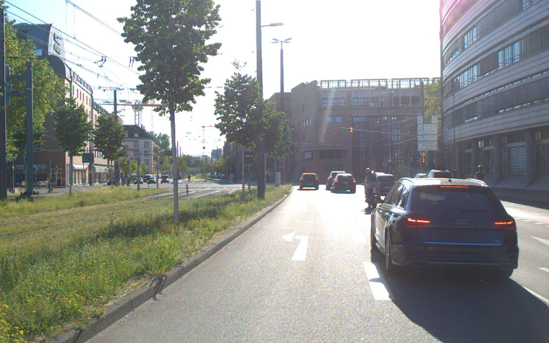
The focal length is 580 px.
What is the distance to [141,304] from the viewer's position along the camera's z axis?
6.60m

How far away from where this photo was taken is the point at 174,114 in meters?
13.8

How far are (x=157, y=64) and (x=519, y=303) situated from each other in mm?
8659

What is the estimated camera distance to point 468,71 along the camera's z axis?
53.9 metres

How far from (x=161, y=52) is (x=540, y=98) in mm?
33181

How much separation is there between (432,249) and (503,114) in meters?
40.7

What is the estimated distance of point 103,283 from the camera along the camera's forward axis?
265 inches

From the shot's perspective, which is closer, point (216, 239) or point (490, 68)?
point (216, 239)

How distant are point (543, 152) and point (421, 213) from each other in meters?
38.0

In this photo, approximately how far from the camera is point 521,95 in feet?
137

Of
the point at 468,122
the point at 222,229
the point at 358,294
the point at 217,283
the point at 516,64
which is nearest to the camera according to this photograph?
the point at 358,294

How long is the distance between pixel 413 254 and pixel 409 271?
0.60 meters

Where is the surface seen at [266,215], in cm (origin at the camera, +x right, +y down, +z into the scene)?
(-27, 146, 2032)

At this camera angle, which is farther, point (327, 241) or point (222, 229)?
point (222, 229)

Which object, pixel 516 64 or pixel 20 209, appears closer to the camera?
pixel 20 209

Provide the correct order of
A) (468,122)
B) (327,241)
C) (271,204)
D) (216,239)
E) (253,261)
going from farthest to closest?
(468,122)
(271,204)
(327,241)
(216,239)
(253,261)

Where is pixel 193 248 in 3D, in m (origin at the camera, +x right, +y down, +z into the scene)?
(-1.47, 1.34, 10.64)

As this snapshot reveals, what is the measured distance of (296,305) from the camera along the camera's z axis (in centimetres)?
677

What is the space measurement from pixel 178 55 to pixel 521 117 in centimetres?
3482

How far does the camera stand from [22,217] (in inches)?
910

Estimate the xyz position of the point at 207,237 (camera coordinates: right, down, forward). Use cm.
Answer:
(-144, 135, 1245)

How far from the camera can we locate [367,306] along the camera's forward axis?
686cm

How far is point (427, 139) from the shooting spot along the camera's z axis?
66.9m
